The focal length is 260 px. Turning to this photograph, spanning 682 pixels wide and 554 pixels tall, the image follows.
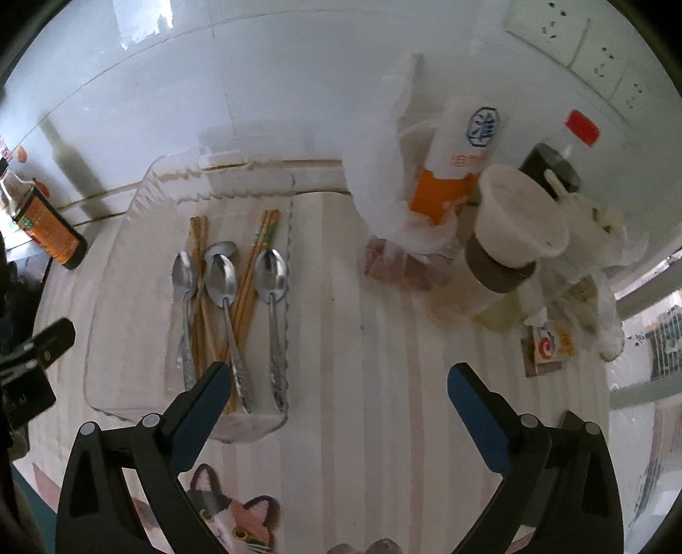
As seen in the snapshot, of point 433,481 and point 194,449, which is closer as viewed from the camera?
point 194,449

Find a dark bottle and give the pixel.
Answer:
[554,162]

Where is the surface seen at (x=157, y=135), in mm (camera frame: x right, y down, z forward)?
(-181, -145, 182)

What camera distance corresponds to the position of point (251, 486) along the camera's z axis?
151 millimetres

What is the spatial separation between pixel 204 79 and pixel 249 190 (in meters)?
0.127

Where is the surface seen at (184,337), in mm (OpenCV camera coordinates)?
(-134, 45, 192)

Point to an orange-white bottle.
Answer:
(460, 166)

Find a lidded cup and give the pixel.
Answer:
(512, 230)

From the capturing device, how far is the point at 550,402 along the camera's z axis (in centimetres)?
17.3

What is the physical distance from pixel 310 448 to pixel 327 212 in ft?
0.658

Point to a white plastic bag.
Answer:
(384, 171)

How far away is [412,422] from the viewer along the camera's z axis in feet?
0.573

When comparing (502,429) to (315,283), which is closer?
(502,429)

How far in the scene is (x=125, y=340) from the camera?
19.0 cm

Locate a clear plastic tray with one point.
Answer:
[128, 239]

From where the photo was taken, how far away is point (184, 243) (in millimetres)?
229

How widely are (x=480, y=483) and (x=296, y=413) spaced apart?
0.538 ft

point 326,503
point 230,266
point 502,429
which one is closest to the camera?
point 502,429

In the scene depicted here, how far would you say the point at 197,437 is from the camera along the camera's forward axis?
0.227 ft

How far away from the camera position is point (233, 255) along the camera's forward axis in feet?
0.726

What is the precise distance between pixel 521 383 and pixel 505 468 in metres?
0.172

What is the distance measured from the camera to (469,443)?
166mm
